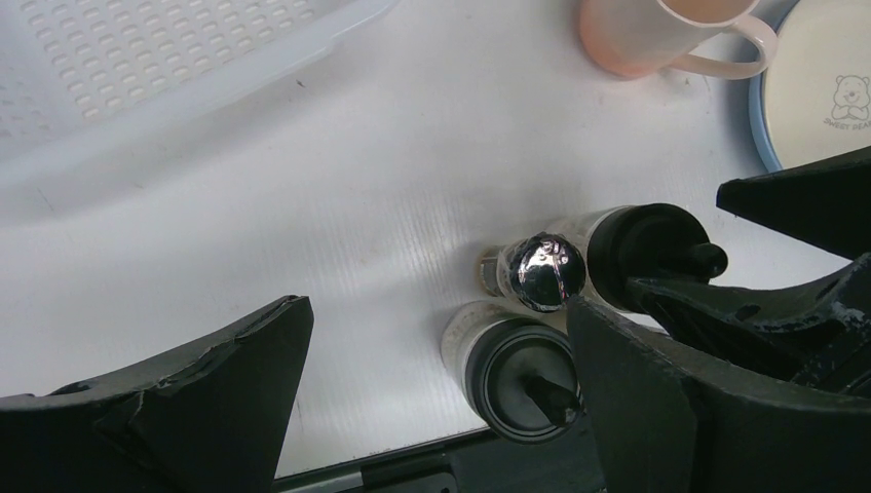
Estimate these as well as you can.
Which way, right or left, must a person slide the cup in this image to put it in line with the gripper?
left
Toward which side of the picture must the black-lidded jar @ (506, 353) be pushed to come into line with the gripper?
left
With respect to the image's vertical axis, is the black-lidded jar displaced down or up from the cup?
down
